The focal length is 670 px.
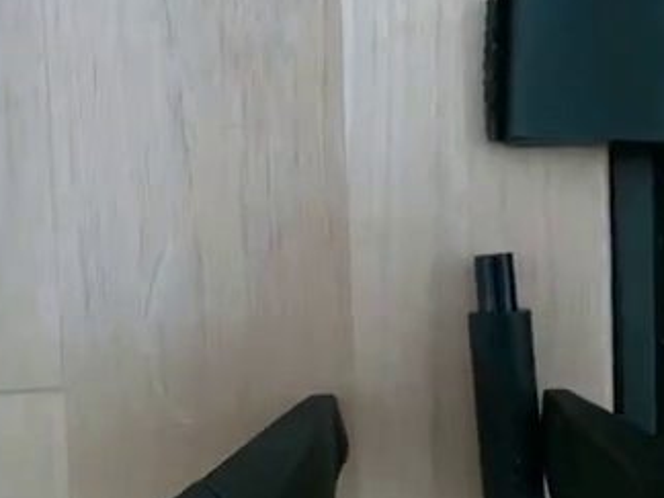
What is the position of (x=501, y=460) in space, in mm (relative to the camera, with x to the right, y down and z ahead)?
(23, 29, 89)

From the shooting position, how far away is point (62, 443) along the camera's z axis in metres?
0.094

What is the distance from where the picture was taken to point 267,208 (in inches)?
3.63

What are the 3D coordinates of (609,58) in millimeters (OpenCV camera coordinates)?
(36, -24, 85)

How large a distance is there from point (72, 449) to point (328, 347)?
3.9 cm

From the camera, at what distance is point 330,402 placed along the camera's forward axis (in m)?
0.092

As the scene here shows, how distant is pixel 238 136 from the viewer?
0.301 feet

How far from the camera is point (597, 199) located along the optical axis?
91 mm

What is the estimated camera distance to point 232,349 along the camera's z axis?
0.093m

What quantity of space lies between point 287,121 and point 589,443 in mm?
58

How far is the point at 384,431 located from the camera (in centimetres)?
9.3

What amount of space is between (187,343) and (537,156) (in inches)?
2.16

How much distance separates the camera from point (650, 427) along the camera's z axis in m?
0.091

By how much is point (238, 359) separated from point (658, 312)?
6.0 centimetres
